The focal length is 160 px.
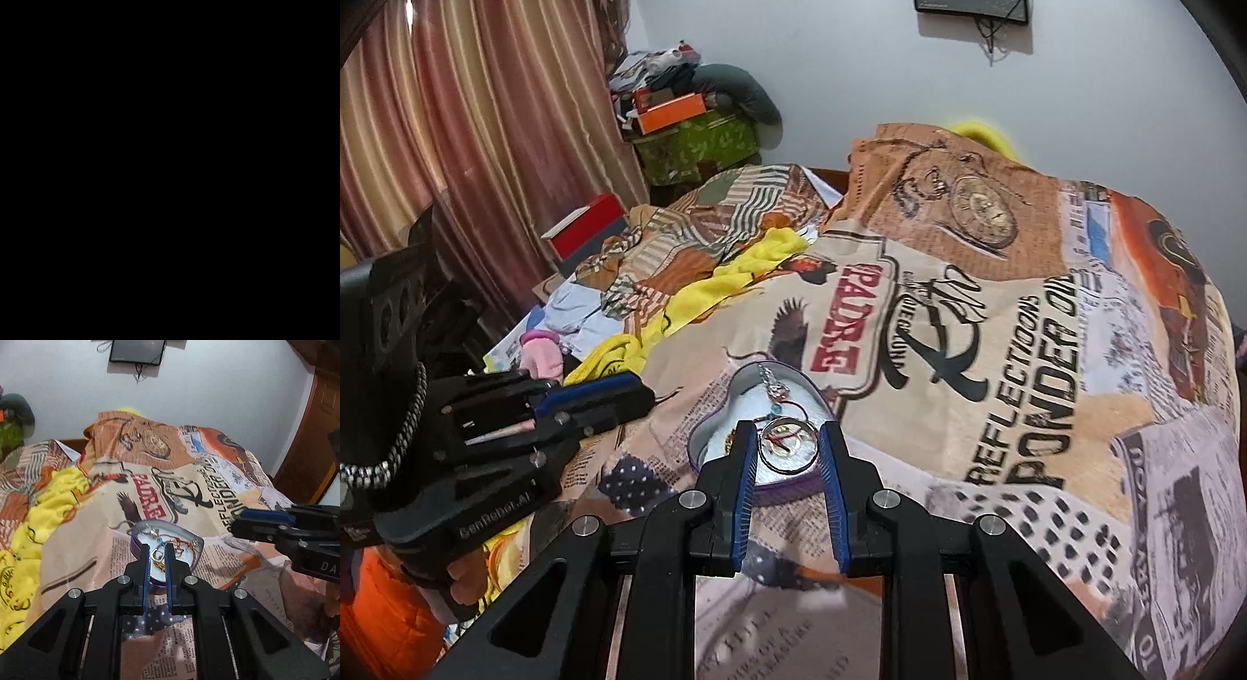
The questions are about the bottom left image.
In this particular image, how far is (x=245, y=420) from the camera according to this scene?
1411 mm

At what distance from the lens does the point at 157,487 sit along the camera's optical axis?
320 mm

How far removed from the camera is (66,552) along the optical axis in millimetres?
202

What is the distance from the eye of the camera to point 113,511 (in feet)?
0.789

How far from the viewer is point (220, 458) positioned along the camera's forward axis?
53.4cm

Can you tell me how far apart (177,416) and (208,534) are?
1361mm

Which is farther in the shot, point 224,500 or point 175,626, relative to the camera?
point 224,500

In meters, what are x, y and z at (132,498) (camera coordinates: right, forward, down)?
(-0.067, 0.278, -0.020)

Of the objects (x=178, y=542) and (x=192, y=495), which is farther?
(x=192, y=495)

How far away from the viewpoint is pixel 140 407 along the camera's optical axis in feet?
3.824

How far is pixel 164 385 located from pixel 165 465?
3.378 feet

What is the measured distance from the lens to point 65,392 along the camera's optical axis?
33.66 inches

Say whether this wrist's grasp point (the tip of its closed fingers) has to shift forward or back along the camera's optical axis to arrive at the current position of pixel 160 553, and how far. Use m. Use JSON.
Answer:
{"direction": "forward", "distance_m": 0.073}

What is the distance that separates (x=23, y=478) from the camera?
0.521 meters

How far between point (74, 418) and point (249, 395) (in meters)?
1.705

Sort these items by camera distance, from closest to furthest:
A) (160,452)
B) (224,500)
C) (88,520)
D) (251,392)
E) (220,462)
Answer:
(88,520), (224,500), (220,462), (160,452), (251,392)

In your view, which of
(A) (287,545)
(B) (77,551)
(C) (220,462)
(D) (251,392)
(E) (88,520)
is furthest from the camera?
(D) (251,392)

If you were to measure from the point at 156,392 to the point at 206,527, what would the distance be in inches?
51.77

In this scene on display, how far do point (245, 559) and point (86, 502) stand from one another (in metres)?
0.272

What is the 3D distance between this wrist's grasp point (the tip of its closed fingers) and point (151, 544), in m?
0.085

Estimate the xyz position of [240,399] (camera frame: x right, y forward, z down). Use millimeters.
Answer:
(737, 1228, -1106)

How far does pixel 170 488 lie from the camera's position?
331 mm

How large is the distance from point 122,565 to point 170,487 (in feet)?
0.639

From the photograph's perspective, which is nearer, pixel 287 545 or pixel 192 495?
pixel 287 545

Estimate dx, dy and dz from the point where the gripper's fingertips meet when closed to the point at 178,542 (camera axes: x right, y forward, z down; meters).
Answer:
(0.022, 0.096, 0.012)

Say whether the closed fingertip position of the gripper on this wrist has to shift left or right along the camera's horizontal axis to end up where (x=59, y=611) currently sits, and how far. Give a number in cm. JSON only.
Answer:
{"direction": "left", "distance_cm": 3.8}

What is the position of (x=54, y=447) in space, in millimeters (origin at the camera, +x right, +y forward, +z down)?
(-618, 656, -339)
